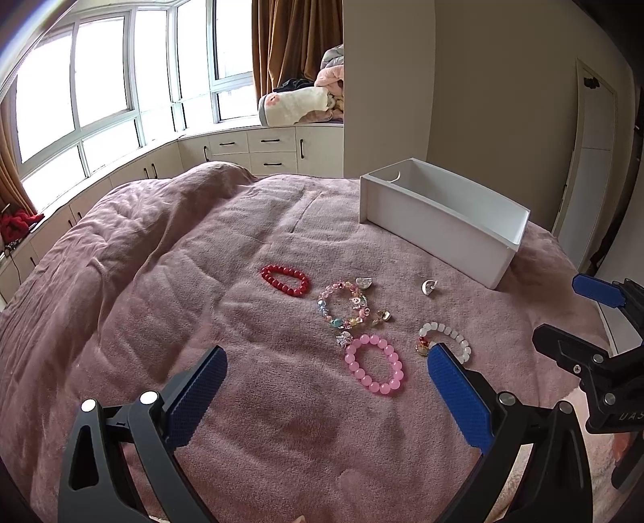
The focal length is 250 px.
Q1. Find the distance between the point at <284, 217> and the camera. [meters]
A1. 0.50

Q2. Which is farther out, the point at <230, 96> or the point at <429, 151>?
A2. point at <230, 96>

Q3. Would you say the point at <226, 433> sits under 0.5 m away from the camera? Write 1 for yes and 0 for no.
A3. 1

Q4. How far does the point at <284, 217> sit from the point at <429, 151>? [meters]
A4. 0.84

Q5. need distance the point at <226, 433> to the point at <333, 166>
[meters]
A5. 1.48

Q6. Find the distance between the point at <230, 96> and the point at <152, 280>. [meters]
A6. 2.33

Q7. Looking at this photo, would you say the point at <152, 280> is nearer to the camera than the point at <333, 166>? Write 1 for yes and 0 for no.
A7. 1

